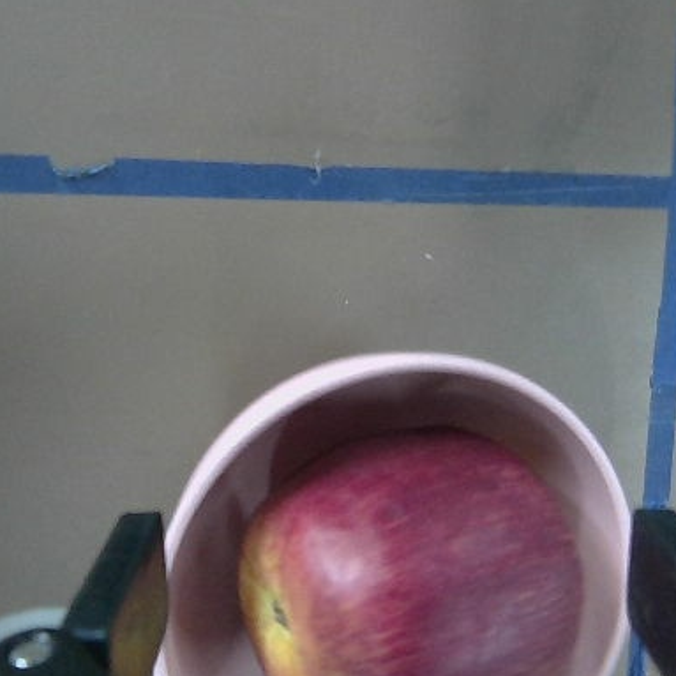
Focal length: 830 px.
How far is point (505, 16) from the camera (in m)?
0.237
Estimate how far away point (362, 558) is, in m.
0.182
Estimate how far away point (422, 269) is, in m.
0.242
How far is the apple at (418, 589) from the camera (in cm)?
19.5
